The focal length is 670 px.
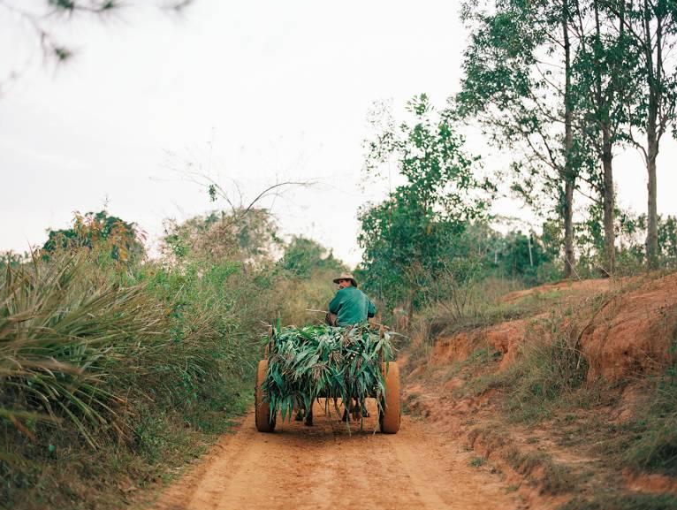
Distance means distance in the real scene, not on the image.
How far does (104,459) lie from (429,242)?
13475 mm

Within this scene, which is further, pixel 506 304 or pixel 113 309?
pixel 506 304

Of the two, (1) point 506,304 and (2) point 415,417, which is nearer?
(2) point 415,417

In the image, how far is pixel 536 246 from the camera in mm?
35396

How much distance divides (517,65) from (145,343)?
1821 cm

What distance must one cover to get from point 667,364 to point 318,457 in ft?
13.1

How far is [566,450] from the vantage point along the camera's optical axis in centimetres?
677

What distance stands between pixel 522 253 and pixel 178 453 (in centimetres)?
3168

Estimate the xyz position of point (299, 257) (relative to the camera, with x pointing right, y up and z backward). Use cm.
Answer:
(-131, -9, -2217)

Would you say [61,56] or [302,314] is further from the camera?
[302,314]

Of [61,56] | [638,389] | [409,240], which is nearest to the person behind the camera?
[61,56]

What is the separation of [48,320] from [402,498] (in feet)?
11.4

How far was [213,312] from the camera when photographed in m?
9.72

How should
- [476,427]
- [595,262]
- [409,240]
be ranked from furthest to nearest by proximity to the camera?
[409,240] → [595,262] → [476,427]

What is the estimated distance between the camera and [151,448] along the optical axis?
21.8 ft

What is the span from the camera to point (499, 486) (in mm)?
6516

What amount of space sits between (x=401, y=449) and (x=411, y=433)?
130 cm

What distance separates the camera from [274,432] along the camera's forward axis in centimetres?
917

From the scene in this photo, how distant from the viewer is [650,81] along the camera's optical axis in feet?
63.2

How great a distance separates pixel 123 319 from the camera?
21.1 feet

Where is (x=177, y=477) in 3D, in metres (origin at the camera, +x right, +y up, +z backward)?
(-1.54, -2.13, -6.37)

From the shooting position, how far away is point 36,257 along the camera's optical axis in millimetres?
6793

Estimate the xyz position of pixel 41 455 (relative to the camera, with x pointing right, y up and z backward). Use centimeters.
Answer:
(-236, -159, -528)
